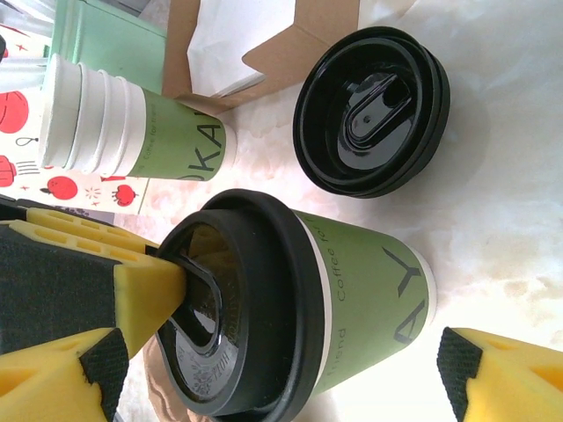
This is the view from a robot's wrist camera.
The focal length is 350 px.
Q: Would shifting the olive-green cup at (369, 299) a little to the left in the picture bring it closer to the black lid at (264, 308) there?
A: yes
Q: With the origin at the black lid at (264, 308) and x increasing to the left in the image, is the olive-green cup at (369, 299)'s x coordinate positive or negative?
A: negative
